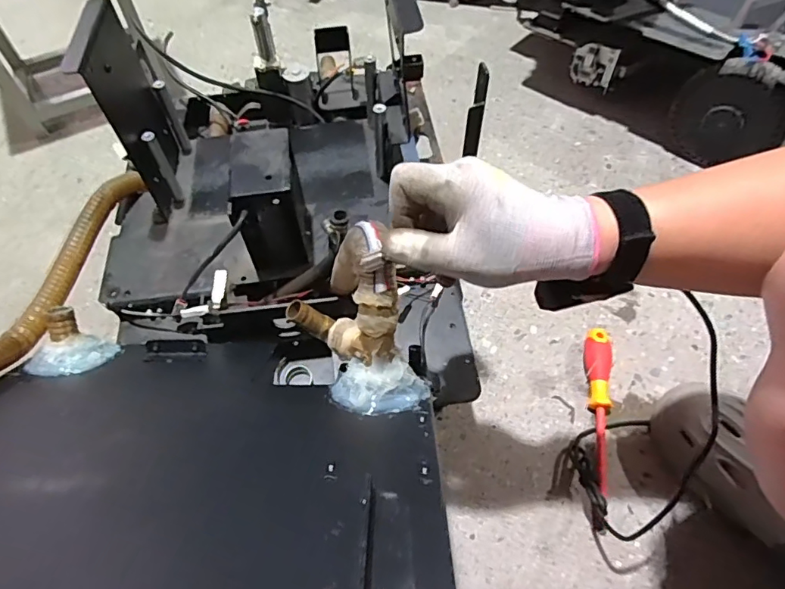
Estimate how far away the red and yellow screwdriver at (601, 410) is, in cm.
64.1
